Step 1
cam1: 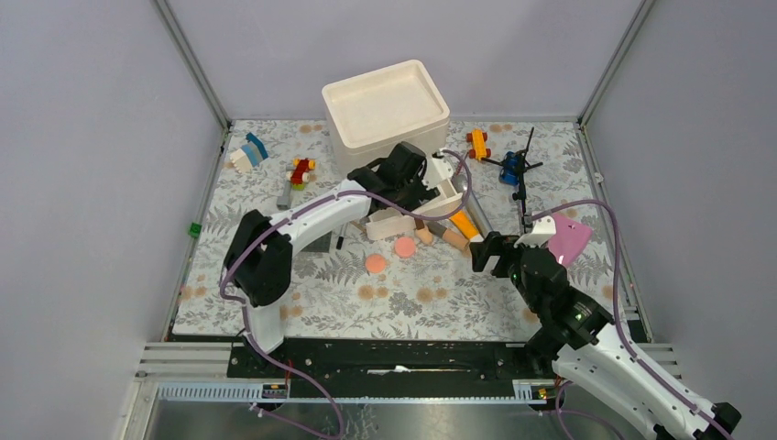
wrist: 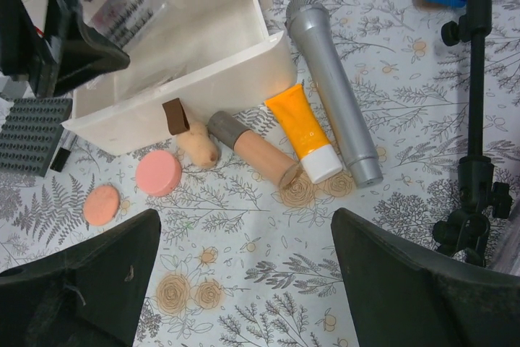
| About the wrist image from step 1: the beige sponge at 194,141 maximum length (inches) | 2 |
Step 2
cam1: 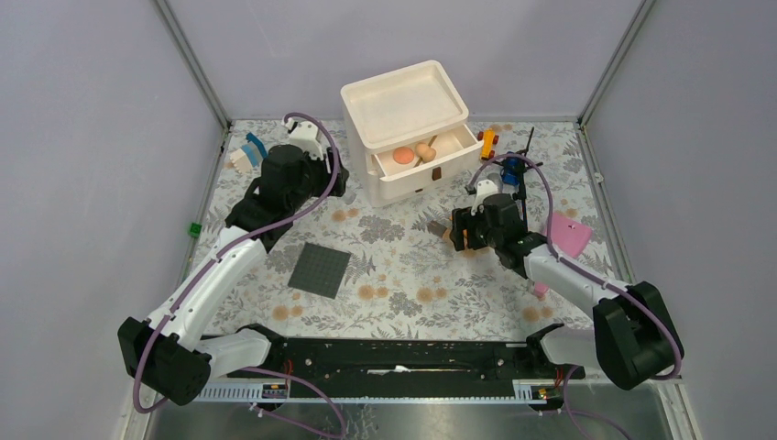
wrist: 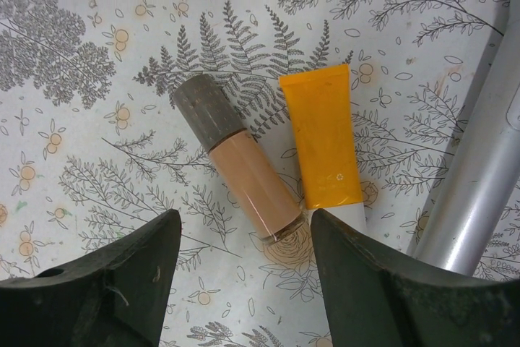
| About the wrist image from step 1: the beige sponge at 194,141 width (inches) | 1 |
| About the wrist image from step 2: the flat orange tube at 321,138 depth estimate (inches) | 8 |
